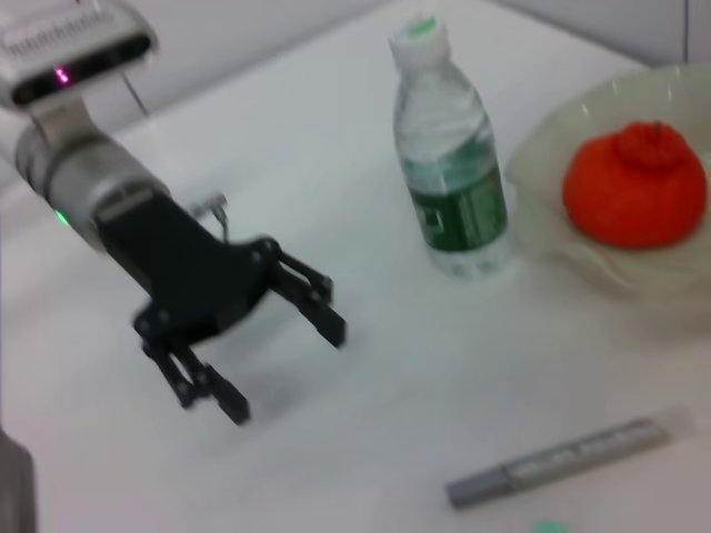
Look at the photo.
- When you look at this photo, can you tell me which of the two, the spot at (22,415) or the bottle at pixel (450,167), is positioned farther away from the camera that took it?
- the spot at (22,415)
- When you look at this photo, can you tell me which of the two, the spot at (604,240) or the spot at (524,441), is positioned farther away from the camera that took it?
- the spot at (604,240)
- When you look at this photo, can you tell me which of the two, the spot at (374,258) or the spot at (558,455), is positioned farther away from the camera that took it?
- the spot at (374,258)
- When you look at this photo, can you tell me which of the two, the spot at (120,472) or the spot at (376,50), is positioned farther away from the camera that took it?
- the spot at (376,50)
